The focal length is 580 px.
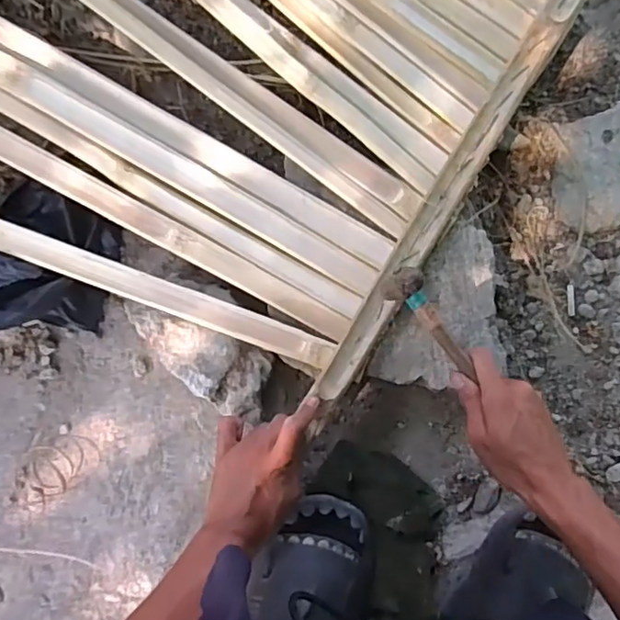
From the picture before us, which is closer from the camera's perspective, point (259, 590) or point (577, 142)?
point (259, 590)

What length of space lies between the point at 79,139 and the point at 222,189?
0.151m

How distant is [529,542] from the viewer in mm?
595

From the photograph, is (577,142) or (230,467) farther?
(577,142)

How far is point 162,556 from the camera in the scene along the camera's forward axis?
0.662 meters

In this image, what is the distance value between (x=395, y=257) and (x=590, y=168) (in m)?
0.287

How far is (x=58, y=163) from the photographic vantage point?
64.1 cm

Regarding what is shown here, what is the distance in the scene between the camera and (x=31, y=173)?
645 millimetres

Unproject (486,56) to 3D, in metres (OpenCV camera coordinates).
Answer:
(0.187, -0.267, 0.605)

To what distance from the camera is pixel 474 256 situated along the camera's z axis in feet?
2.041

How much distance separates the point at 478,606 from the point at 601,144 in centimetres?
55.4

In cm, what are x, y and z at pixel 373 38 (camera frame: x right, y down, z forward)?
(6.8, -28.1, 60.8)

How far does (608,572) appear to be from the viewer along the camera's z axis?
43.1cm

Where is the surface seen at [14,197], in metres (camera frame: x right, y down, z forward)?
(-0.317, -0.122, 0.680)

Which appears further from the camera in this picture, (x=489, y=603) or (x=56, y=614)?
(x=56, y=614)

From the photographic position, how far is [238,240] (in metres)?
0.633

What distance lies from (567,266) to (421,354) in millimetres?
217

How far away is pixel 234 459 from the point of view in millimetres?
605

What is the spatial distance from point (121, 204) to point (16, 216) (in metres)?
0.129

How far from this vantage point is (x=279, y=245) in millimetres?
632

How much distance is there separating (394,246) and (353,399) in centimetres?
18.8
